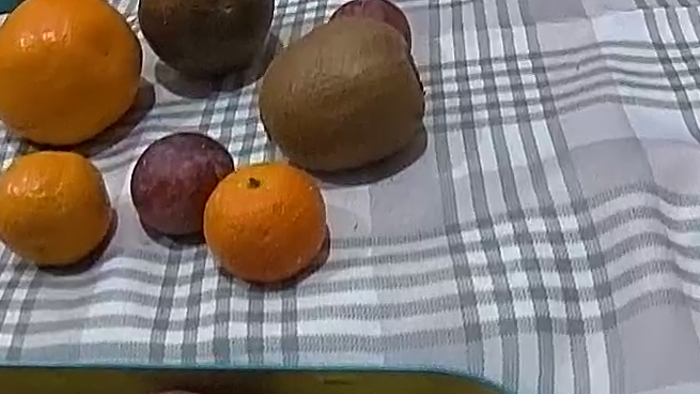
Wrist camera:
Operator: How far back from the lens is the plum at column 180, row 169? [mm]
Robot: Somewhere near 270 millimetres.
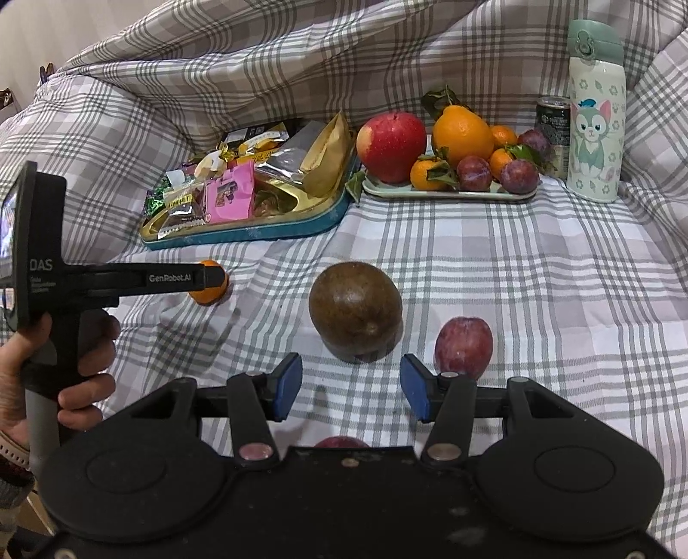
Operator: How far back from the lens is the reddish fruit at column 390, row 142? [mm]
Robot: Somewhere near 298 millimetres.
